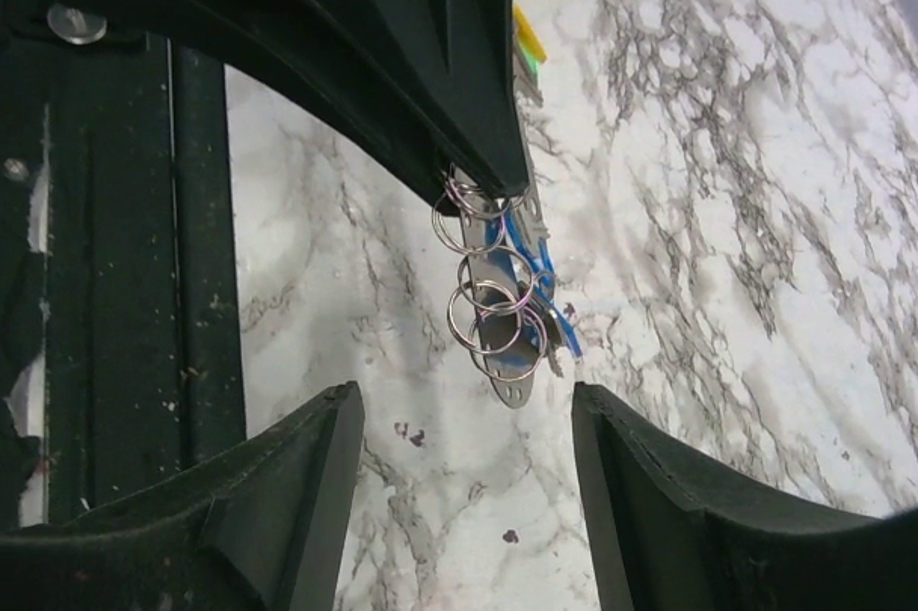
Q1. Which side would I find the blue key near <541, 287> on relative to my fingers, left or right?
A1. Right.

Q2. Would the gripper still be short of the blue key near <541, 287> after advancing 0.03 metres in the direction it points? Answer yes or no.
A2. Yes.

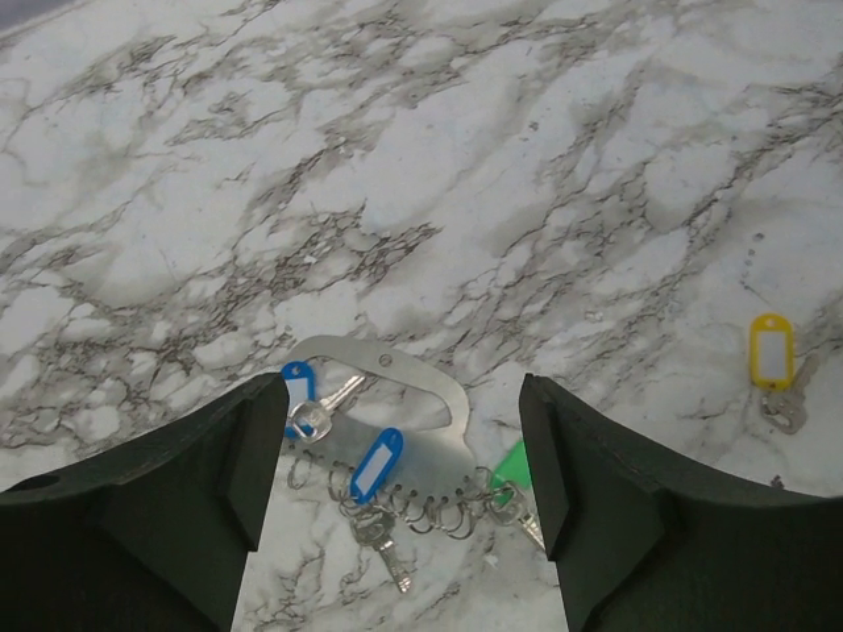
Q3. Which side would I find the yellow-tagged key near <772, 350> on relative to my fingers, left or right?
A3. Right.

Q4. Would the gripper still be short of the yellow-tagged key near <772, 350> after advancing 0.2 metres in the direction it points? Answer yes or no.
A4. No.

